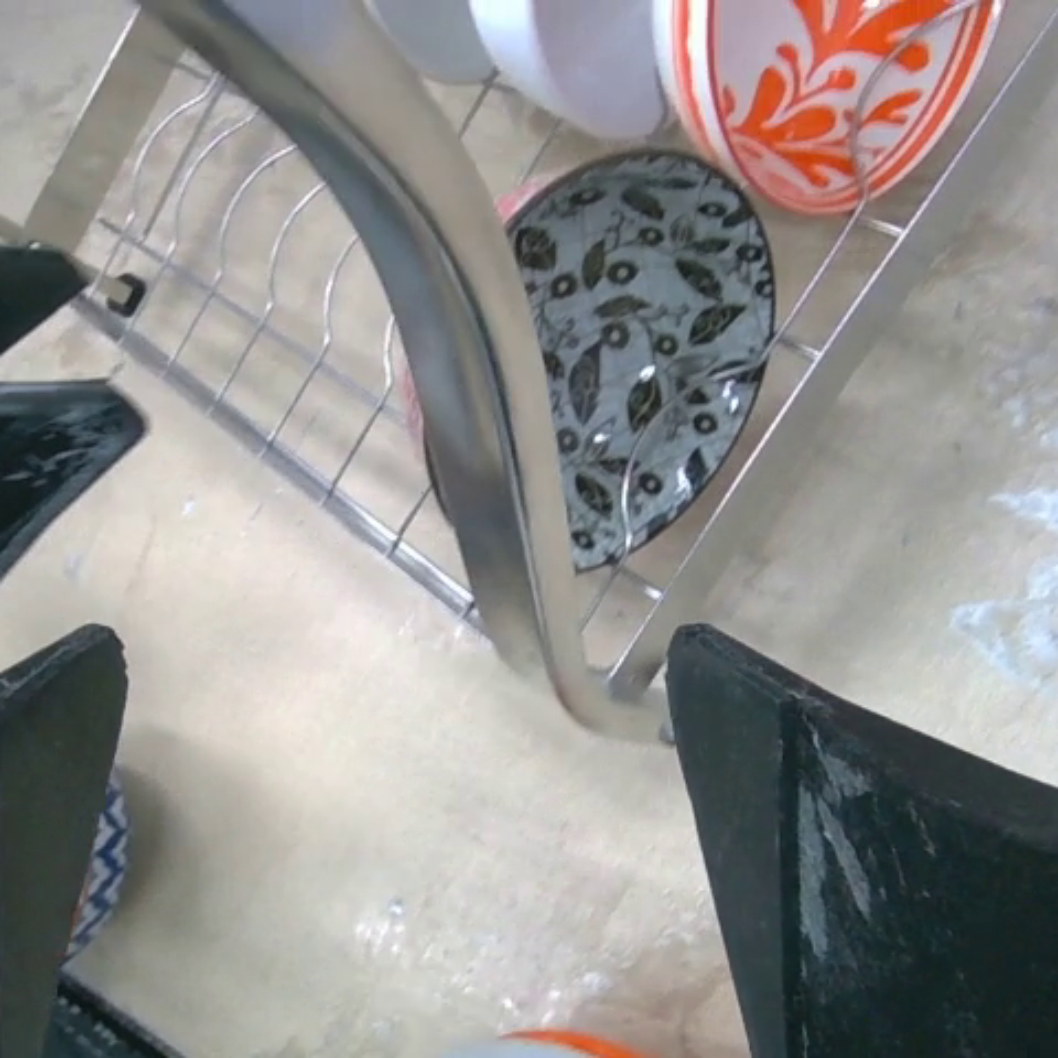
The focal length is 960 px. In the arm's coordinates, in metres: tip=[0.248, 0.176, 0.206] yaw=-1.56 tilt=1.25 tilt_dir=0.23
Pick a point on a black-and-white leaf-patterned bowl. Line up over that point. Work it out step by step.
Black-and-white leaf-patterned bowl: at (638, 232)
Where the gripper would land: (523, 676)
Offset right in the image ≈ 0.007 m
Offset up in the image ≈ 0.134 m
Image right, in the arm's axes = (cos(yaw), sin(yaw)) = (cos(-1.56), sin(-1.56)) = (0.011, -1.000)
Image up, in the arm's axes = (-sin(yaw), cos(yaw)) = (1.000, 0.011)
Move = offset right × image right + offset up × image up = 0.007 × (0.011, -1.000) + 0.134 × (1.000, 0.011) = (0.134, -0.006) m
Goal = tip + move = (0.248, 0.176) + (0.134, -0.006) = (0.382, 0.170) m
Distance to move = √(0.134² + (-0.006)²) = 0.134 m
Lined up to begin with (within 0.02 m)? 0.134 ≥ 0.02, so no
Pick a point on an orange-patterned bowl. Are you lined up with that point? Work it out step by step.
Orange-patterned bowl: at (774, 65)
Where the gripper would land: (523, 676)
Offset right in the image ≈ 0.050 m
Offset up in the image ≈ 0.166 m
Image right, in the arm's axes = (cos(yaw), sin(yaw)) = (cos(-1.56), sin(-1.56)) = (0.011, -1.000)
Image up, in the arm's axes = (-sin(yaw), cos(yaw)) = (1.000, 0.011)
Move = offset right × image right + offset up × image up = 0.050 × (0.011, -1.000) + 0.166 × (1.000, 0.011) = (0.167, -0.048) m
Goal = tip + move = (0.248, 0.176) + (0.167, -0.048) = (0.415, 0.128) m
Distance to move = √(0.167² + (-0.048)²) = 0.174 m
Lined up (within 0.02 m)? 0.174 ≥ 0.02, so no
